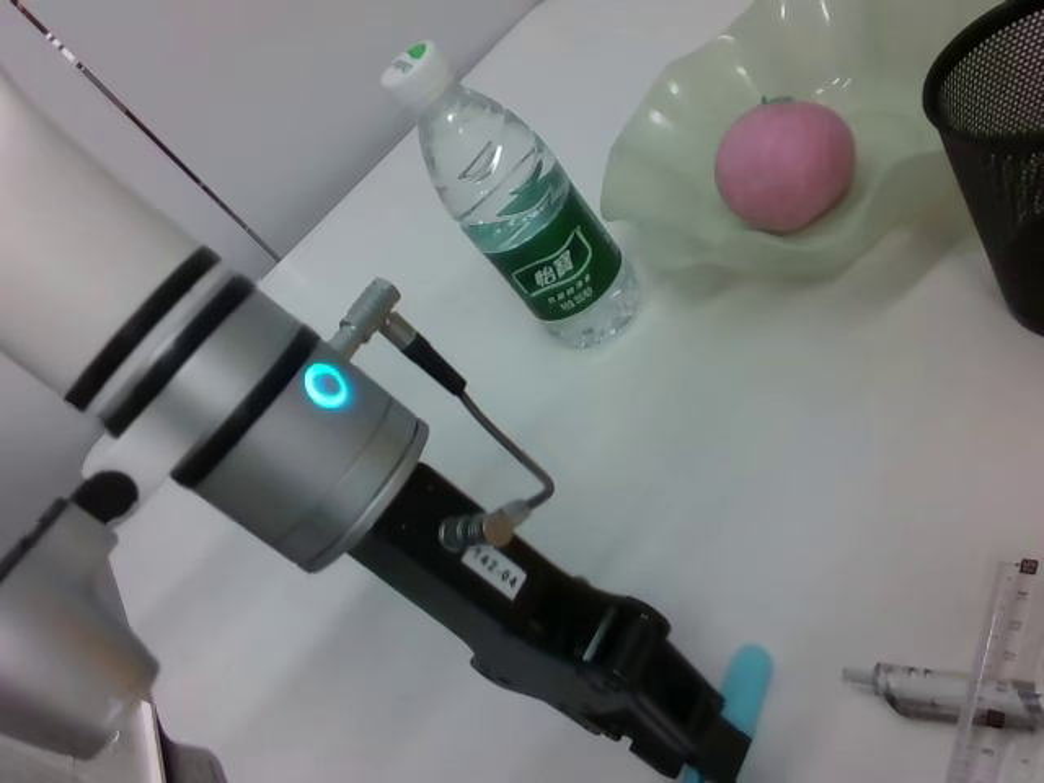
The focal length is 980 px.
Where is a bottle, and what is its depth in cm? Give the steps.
Position in the image: (522, 221)
Edges: (401, 53), (616, 333)
Span in pixels = sqrt((616 - 401)^2 + (333 - 53)^2) = 353 px
Physical span: about 18.0 cm
Distance from the camera = focal length * physical span / span in pixels = 980 * 18.0 / 353 = 50.0 cm
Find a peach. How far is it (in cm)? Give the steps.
Position in the image: (783, 163)
Edges: (740, 117), (832, 210)
Span in pixels = sqrt((832 - 740)^2 + (210 - 117)^2) = 131 px
Physical span: about 6.4 cm
Distance from the camera = focal length * physical span / span in pixels = 980 * 6.4 / 131 = 47.9 cm
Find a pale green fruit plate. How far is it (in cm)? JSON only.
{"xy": [685, 196], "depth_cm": 54.6}
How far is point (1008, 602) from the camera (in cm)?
31.2
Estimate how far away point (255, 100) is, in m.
0.876
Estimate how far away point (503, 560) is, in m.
0.285
